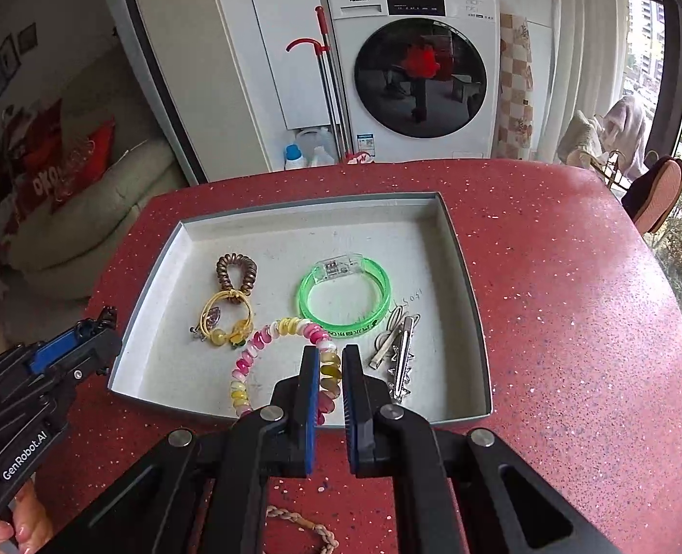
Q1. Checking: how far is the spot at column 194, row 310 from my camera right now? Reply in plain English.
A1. The spot at column 194, row 310 lies at roughly 26.8 centimeters from the camera.

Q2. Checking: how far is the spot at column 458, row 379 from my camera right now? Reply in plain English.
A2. The spot at column 458, row 379 lies at roughly 19.3 centimeters from the camera.

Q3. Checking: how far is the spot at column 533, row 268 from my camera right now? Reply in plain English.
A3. The spot at column 533, row 268 lies at roughly 24.7 centimeters from the camera.

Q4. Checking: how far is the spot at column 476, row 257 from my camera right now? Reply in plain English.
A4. The spot at column 476, row 257 lies at roughly 26.6 centimeters from the camera.

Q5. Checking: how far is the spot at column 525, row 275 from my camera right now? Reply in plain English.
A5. The spot at column 525, row 275 lies at roughly 24.4 centimeters from the camera.

